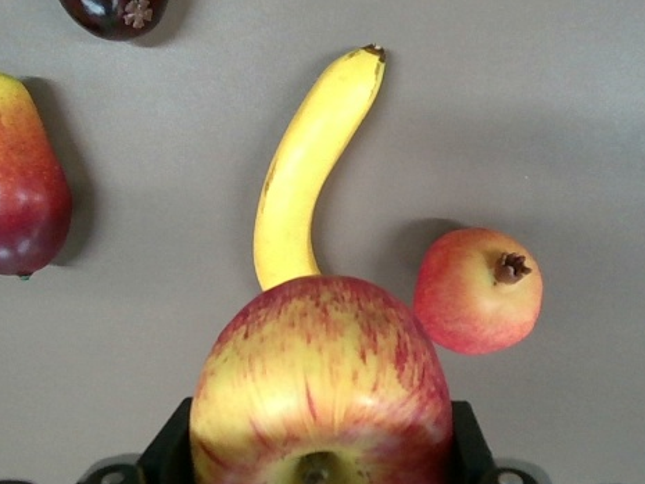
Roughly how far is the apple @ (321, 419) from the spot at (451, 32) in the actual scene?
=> 0.282 m.
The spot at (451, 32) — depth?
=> 0.330 m.
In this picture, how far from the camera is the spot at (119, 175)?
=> 0.367 m.
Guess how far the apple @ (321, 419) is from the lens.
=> 0.120 m.
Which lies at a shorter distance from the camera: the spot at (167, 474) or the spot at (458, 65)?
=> The spot at (167, 474).
